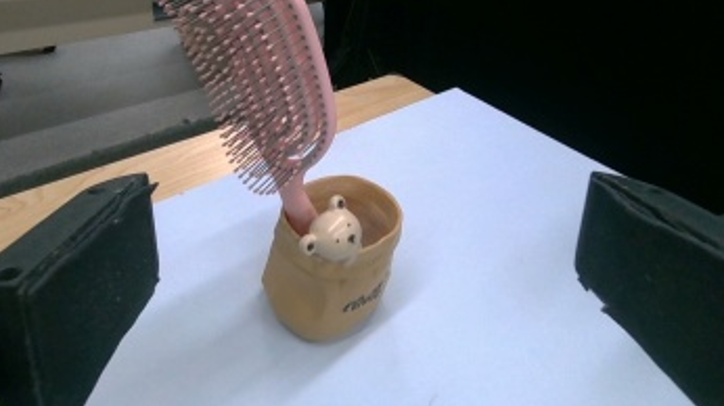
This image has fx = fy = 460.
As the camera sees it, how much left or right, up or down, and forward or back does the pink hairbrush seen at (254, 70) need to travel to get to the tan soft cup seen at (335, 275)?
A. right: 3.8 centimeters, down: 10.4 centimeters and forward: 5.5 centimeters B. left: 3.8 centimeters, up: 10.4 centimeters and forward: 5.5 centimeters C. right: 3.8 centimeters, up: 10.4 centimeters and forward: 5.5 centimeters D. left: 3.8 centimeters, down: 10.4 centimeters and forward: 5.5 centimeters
A.
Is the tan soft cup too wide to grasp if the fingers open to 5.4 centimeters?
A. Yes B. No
A.
